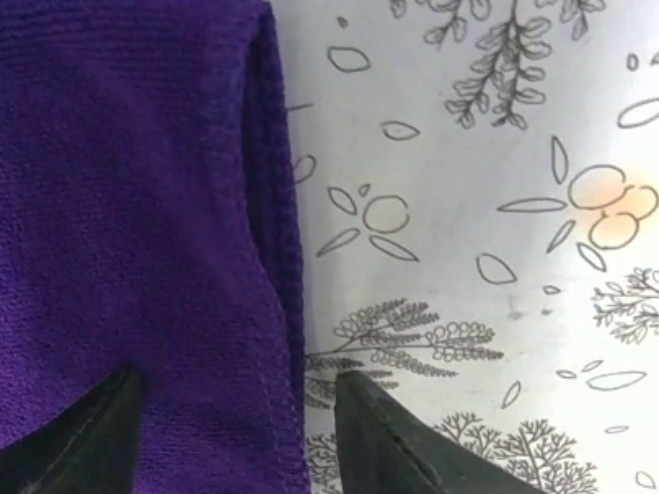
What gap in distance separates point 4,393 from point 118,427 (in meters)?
0.04

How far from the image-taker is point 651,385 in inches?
6.07

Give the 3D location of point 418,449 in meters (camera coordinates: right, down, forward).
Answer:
(0.012, 0.028, 0.097)

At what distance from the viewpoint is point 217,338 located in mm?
136

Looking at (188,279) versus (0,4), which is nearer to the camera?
(0,4)

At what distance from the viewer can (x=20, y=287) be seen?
131 mm

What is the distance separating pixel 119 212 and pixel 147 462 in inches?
2.41

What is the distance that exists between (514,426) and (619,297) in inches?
1.45

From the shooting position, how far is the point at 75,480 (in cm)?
8.7

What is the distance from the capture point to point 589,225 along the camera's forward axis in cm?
13.6

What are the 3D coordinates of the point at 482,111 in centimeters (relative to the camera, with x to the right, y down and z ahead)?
(2.5, -2.3, 12.5)

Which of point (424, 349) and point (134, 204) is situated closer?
point (134, 204)

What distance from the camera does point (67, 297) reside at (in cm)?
13.3

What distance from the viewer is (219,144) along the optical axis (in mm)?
111

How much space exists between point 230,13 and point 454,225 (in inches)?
2.23

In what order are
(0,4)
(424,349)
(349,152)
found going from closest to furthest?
(0,4)
(349,152)
(424,349)

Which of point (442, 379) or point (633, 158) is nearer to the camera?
point (633, 158)

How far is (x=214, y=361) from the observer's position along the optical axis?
0.14 meters

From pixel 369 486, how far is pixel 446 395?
0.165 ft

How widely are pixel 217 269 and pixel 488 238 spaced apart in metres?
0.05

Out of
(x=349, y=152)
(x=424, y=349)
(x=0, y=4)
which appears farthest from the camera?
(x=424, y=349)

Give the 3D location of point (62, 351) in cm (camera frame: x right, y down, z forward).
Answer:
(-5.5, 2.1, 13.8)

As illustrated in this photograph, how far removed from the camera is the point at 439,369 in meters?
0.15
